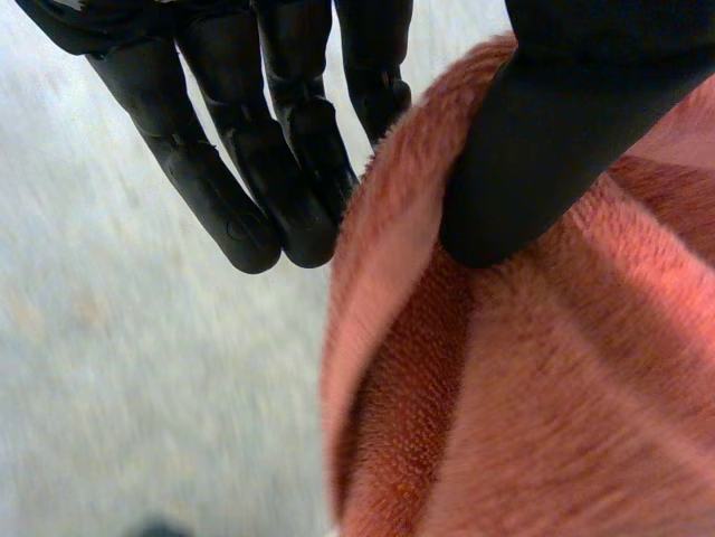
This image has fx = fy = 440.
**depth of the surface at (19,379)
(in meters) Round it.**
approximately 0.48 meters

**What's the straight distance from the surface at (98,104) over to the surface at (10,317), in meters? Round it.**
approximately 0.26 meters

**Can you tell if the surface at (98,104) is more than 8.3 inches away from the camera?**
yes

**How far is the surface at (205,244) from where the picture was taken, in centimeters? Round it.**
approximately 54 centimeters

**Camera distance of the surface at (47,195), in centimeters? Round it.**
approximately 49 centimeters

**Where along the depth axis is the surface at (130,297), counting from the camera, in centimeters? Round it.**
approximately 51 centimeters

